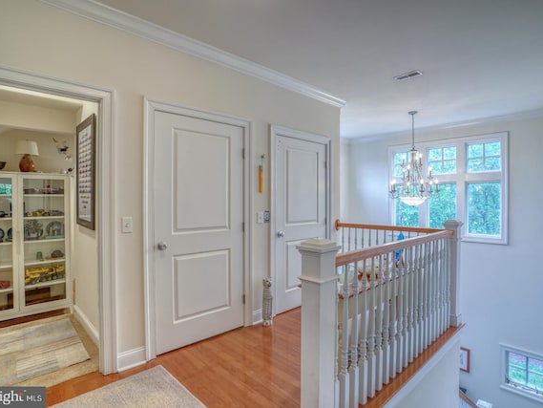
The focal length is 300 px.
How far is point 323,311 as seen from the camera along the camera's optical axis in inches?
58.1

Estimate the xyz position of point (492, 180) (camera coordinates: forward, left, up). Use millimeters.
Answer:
(4621, -3579, 386)

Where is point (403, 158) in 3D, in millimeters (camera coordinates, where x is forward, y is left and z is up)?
(5725, -2602, 903)

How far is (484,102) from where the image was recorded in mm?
3915

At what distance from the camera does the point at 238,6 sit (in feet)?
6.62

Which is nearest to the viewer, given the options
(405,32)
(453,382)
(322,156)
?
(405,32)

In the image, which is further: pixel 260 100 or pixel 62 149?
pixel 62 149

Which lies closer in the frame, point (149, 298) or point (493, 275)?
point (149, 298)

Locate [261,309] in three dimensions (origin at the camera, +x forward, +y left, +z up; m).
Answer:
(3.04, 0.10, -1.07)

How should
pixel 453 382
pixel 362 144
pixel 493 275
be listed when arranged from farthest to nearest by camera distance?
pixel 362 144 > pixel 493 275 > pixel 453 382

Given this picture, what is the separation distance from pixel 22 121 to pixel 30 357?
2430 mm

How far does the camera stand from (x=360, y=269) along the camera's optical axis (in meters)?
2.47

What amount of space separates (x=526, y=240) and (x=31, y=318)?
6.60 meters

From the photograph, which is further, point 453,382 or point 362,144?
point 362,144

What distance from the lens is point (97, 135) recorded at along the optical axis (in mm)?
2197

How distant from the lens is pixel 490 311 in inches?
181

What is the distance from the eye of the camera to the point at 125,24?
2.16 m

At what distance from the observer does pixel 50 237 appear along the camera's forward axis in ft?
12.5

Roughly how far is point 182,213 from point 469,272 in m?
4.77

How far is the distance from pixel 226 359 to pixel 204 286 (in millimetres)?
632

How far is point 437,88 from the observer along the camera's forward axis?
3.41m

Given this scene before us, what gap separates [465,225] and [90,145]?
5455 millimetres

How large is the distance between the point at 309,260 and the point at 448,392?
230cm
